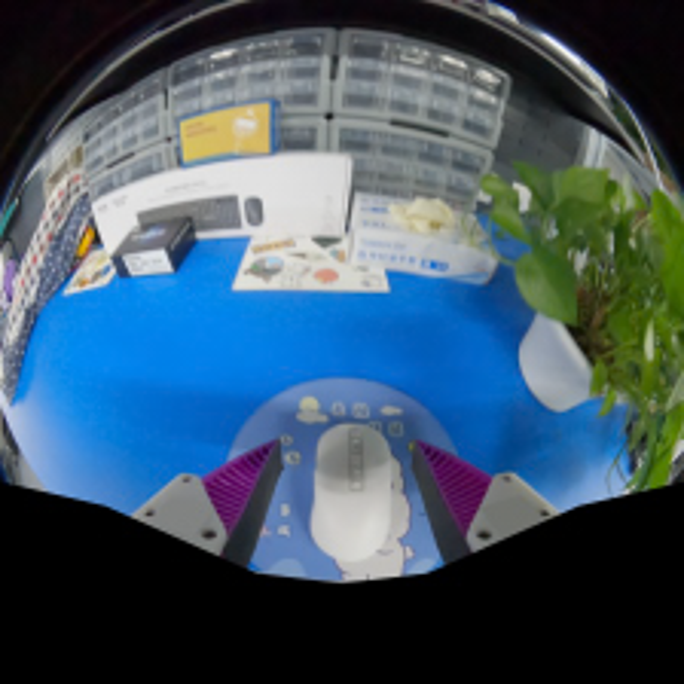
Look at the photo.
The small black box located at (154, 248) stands 2.1 inches high.
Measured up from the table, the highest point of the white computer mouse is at 1.5 inches.
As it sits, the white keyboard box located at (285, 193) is 5.4 inches tall.
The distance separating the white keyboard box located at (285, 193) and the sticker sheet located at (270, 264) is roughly 4.3 inches.
